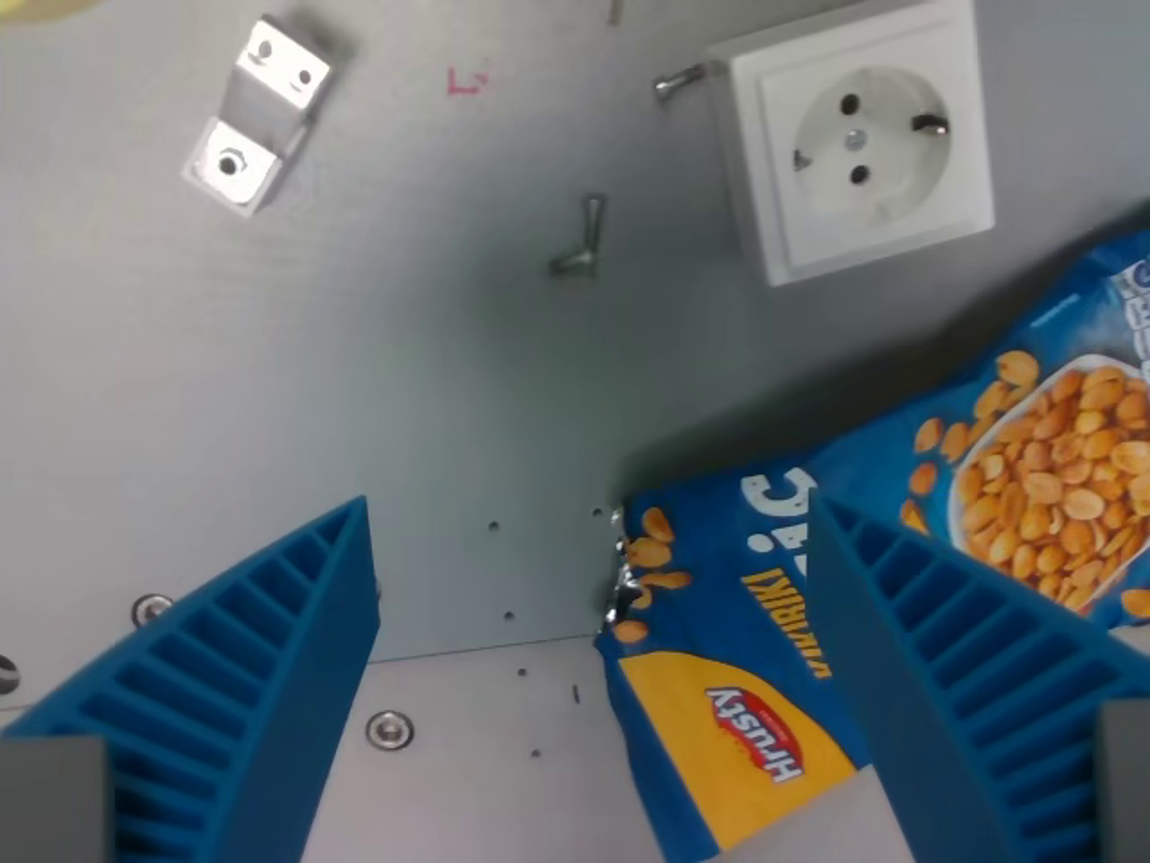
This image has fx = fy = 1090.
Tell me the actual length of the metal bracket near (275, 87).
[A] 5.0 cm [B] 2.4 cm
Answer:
[A] 5.0 cm
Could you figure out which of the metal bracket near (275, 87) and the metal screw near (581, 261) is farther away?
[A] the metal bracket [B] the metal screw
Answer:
[B] the metal screw
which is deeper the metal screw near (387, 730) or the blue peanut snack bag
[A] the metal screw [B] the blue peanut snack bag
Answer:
[A] the metal screw
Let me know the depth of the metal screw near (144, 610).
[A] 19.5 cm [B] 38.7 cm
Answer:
[B] 38.7 cm
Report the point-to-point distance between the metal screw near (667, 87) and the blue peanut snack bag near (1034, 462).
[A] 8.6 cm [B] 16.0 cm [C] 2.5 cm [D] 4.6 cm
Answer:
[B] 16.0 cm
